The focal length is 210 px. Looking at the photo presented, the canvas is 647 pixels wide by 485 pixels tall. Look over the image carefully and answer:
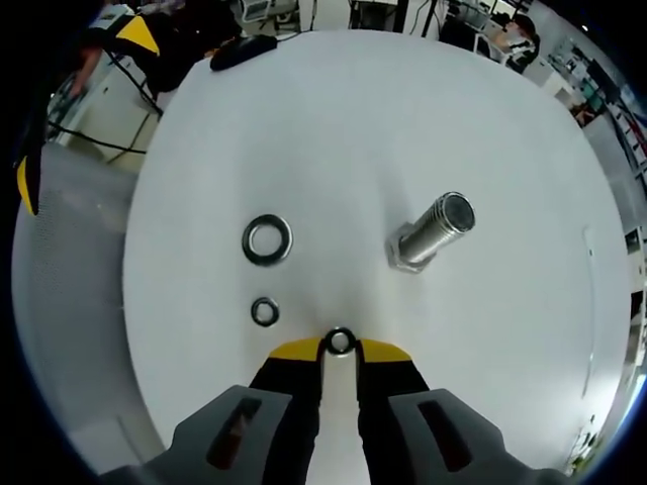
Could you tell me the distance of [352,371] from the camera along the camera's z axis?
0.117 m

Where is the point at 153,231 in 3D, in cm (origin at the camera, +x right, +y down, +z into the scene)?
(-15.7, -1.4, 14.1)

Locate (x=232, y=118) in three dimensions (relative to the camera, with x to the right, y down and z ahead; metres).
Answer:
(-0.099, -0.129, 0.170)

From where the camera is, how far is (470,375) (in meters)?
0.112

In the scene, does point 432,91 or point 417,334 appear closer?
point 417,334

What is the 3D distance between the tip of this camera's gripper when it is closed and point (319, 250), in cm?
6.2

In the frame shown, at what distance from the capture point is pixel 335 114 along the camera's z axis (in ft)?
0.549

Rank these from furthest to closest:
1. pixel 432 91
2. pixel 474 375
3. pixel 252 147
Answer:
pixel 432 91, pixel 252 147, pixel 474 375

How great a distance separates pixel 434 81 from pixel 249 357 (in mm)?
348

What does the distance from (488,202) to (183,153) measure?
289mm

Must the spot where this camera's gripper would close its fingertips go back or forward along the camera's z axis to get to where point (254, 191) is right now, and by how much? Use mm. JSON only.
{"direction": "forward", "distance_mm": 22}

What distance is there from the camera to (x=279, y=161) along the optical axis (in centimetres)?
15.4

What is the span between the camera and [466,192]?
148 mm

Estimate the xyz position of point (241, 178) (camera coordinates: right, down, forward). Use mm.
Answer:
(-70, -54, 151)

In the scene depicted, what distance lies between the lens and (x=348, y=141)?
158mm

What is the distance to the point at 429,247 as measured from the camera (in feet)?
0.318

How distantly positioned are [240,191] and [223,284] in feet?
0.228

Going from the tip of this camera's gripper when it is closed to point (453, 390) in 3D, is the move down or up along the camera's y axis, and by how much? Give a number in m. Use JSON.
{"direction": "down", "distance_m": 0.041}

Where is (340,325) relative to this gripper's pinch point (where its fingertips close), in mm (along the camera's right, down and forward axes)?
(1, -14, -1)

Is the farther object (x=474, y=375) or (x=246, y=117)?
(x=246, y=117)

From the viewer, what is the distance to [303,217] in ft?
0.466

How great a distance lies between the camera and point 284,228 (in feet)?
0.457

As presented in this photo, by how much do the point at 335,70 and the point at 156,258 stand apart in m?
0.271

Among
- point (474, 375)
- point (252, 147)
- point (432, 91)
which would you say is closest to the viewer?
point (474, 375)

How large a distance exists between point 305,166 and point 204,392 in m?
0.188

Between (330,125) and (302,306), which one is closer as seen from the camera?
(302,306)

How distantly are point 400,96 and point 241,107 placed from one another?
0.550ft
